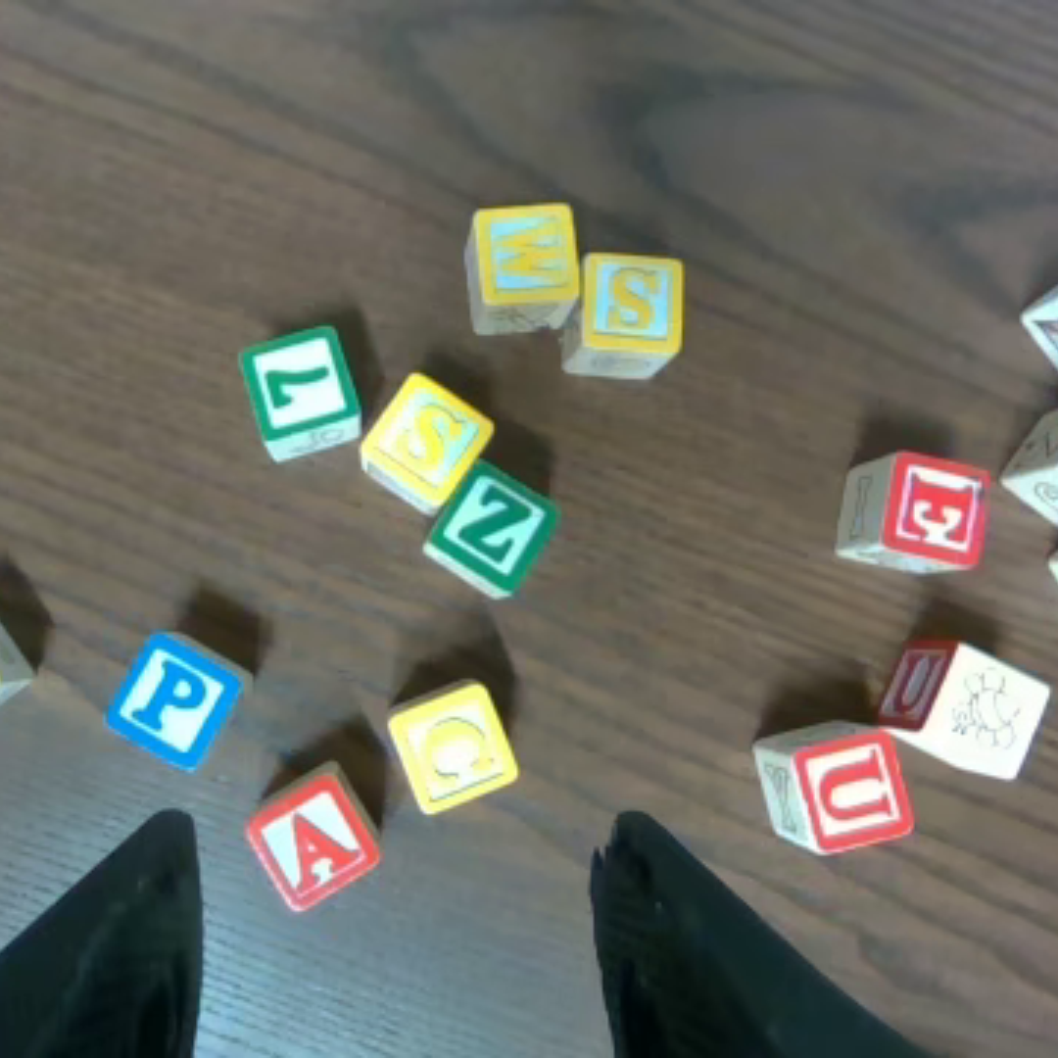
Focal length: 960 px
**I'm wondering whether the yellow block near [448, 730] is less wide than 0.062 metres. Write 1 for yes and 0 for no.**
1

